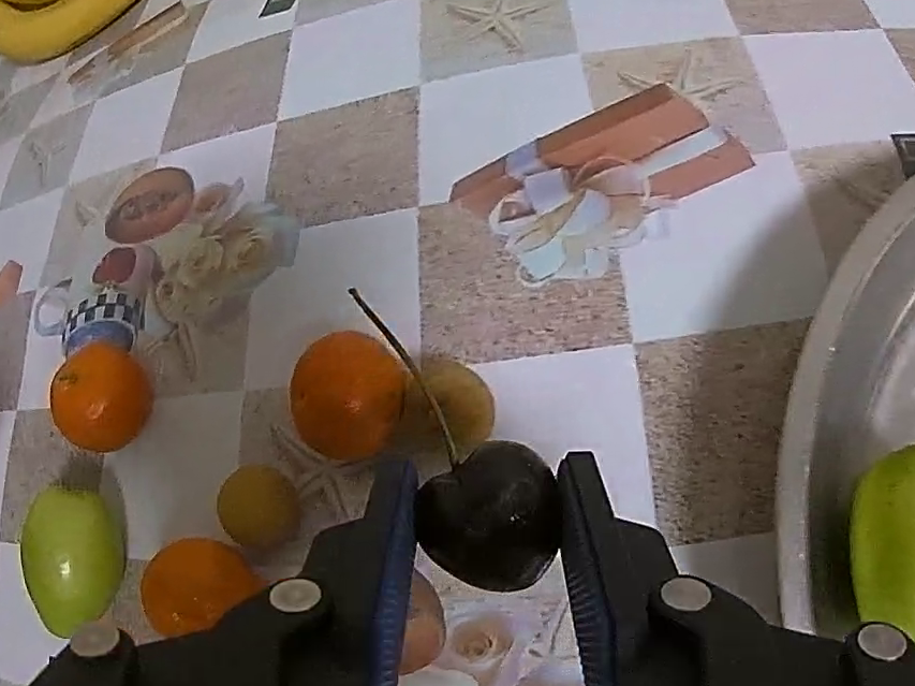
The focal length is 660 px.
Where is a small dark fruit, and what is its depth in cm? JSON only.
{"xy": [491, 512], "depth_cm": 11.1}
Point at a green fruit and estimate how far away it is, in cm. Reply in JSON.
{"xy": [914, 502], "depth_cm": 12.5}
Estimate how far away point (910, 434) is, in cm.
15.9
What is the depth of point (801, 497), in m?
0.135
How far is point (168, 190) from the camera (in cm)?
27.3
